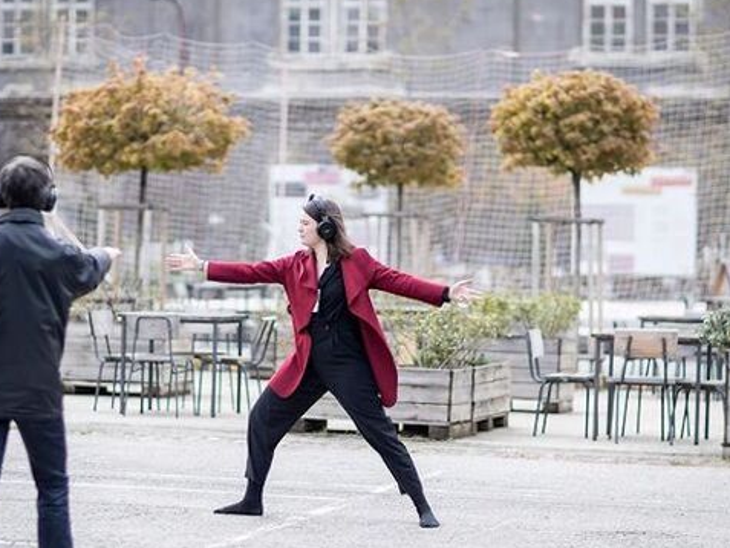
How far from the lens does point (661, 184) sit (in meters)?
37.6

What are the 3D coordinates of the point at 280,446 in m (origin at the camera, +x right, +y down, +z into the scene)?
(-0.65, 1.33, 15.99)

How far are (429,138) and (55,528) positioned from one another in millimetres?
22912

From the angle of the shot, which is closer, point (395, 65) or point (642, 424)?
point (642, 424)

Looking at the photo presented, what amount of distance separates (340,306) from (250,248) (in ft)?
95.5

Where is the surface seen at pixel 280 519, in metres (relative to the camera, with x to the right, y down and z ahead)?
(-0.47, 1.37, 11.56)

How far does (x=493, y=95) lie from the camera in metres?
41.0

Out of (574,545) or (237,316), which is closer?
(574,545)

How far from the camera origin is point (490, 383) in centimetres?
1774

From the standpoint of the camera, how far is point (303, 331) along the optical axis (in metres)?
11.6

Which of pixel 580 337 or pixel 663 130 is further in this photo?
pixel 663 130

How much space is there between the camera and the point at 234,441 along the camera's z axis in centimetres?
1666

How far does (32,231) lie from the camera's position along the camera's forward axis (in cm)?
845

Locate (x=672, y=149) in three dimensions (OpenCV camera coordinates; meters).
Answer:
(5.96, -2.42, 40.28)

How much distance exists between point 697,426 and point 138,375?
7.55 meters

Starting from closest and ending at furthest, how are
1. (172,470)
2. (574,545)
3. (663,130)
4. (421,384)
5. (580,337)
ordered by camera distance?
(574,545)
(172,470)
(421,384)
(580,337)
(663,130)

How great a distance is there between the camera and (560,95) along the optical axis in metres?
27.6

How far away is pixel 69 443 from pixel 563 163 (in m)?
13.1

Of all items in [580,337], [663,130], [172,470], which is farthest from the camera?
[663,130]

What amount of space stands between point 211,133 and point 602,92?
5720mm

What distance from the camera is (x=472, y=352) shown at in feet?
56.9

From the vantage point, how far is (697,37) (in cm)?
4088

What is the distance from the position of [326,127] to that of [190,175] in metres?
2.92
